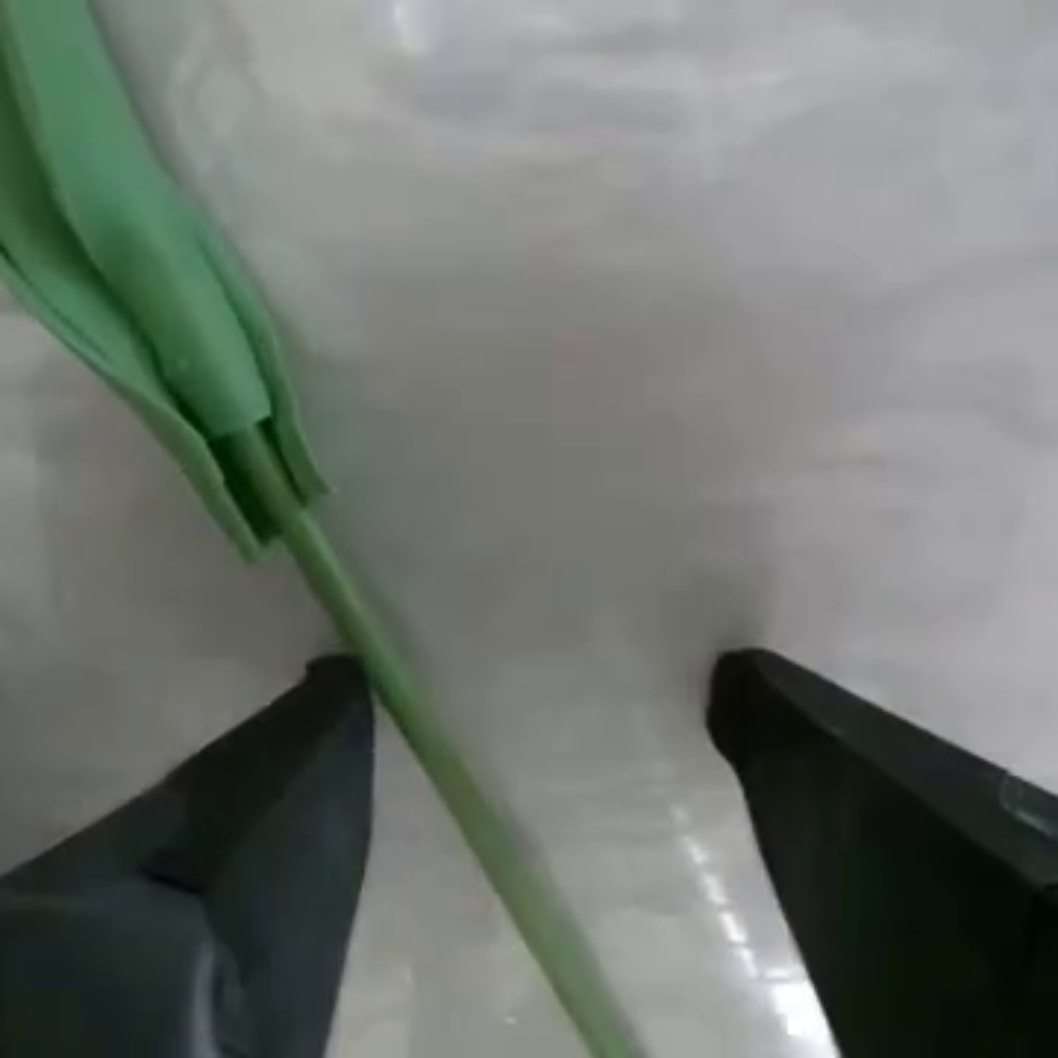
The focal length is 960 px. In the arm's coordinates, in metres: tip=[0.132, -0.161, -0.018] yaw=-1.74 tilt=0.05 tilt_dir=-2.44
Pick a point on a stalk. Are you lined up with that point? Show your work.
Stalk: at (418, 724)
Going straight down, the gripper lands at: (555, 703)
Gap right in the picture: about -0.016 m
Gap up in the picture: about -0.002 m
Picture right, in the arm's axes = (cos(yaw), sin(yaw)) = (cos(-1.74), sin(-1.74)) = (-0.168, -0.986)
Picture up, in the arm's axes = (-sin(yaw), cos(yaw)) = (0.986, -0.168)
Move = gap right * picture right + gap up * picture up = -0.016 * (-0.168, -0.986) + (-0.002) * (0.986, -0.168) = (0.001, 0.016) m
Goal = tip + move = (0.132, -0.161) + (0.001, 0.016) = (0.133, -0.145) m
Length of the move = sqrt(0.001^2 + 0.016^2) = 0.016 m
Lined up (within 0.02 m)? 0.016 < 0.02, so yes
